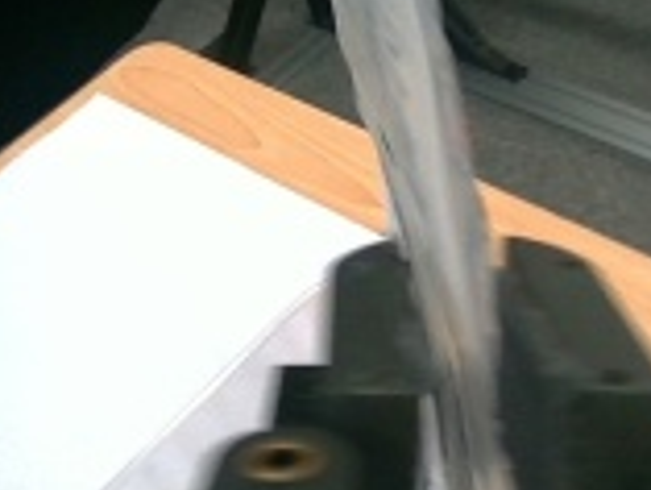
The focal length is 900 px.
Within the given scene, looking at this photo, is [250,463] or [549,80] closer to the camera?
[250,463]

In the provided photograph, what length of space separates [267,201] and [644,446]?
0.38m

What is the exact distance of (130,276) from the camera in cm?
44.0

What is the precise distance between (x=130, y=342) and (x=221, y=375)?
5.2 cm

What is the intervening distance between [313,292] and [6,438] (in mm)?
147

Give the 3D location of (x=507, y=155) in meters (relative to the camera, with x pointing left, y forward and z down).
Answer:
(-0.270, 1.321, -0.131)

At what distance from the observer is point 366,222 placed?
0.44 meters

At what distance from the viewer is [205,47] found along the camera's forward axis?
1537 millimetres

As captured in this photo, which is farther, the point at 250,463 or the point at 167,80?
the point at 167,80

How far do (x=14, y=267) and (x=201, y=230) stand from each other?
99mm

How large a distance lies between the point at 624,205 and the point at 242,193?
2.869ft

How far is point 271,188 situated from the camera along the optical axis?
453 millimetres

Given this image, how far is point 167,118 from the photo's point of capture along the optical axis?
54.2cm

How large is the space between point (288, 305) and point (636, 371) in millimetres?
332

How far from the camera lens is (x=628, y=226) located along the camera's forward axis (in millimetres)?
1186

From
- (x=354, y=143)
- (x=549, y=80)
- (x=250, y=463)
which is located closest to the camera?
(x=250, y=463)

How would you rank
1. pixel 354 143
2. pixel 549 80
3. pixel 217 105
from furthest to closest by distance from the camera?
1. pixel 549 80
2. pixel 217 105
3. pixel 354 143

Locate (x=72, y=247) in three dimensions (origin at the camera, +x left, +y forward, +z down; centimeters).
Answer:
(12.7, 46.3, 0.1)

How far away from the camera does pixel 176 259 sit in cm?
43.9

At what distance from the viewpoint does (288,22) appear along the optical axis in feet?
5.37

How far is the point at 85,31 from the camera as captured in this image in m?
1.44

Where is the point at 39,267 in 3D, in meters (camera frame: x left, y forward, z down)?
(0.142, 0.459, 0.012)
